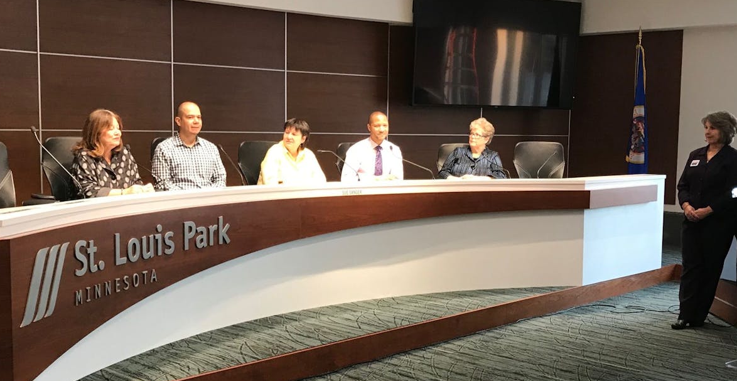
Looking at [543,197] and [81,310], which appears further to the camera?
[543,197]

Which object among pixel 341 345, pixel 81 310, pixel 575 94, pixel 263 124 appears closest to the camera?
pixel 81 310

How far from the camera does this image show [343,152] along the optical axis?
19.7ft

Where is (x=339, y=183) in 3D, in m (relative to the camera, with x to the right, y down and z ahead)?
(-0.17, -0.04, 4.56)

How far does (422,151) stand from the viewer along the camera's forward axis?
27.6ft

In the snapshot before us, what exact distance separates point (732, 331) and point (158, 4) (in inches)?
200

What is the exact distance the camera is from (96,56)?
620cm

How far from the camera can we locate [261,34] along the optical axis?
23.6ft

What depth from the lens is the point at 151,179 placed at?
670cm

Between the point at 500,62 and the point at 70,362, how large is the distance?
610 cm

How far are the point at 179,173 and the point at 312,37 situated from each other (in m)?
3.25

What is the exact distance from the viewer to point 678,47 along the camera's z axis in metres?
8.14

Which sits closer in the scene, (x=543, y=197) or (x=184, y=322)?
(x=184, y=322)

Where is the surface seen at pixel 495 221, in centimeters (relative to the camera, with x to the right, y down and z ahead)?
(87, 21, 520)

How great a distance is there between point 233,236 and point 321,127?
3.83 m

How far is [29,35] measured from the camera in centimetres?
582

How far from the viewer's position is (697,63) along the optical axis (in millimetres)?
7992

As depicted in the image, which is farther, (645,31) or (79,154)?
(645,31)

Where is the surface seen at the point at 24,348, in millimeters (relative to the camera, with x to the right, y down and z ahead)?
(-1216, 558, 2722)

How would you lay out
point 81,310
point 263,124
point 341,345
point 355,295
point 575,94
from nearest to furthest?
point 81,310 → point 341,345 → point 355,295 → point 263,124 → point 575,94

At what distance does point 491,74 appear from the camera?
26.9ft

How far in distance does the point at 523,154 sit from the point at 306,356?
3.09 meters

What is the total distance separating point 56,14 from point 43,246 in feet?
12.2
